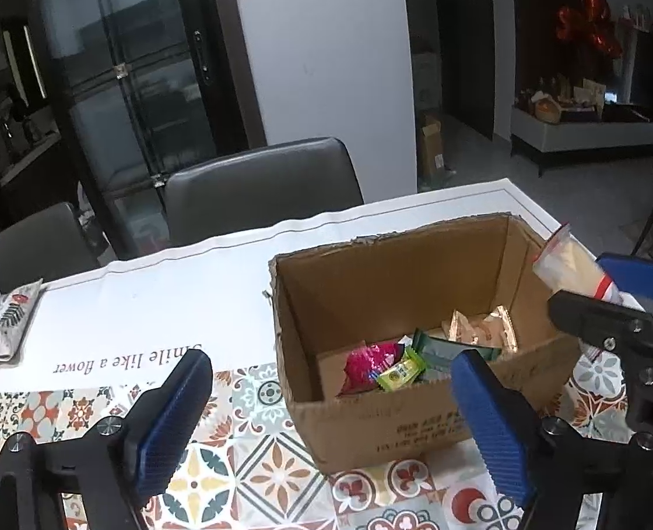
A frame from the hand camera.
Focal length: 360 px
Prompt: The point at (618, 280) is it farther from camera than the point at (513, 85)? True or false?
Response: false

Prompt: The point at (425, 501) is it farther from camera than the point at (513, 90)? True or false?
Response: false

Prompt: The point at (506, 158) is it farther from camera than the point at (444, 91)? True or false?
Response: false

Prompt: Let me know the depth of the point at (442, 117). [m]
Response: ~3.08 m

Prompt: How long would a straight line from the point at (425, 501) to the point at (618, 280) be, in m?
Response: ~0.25 m

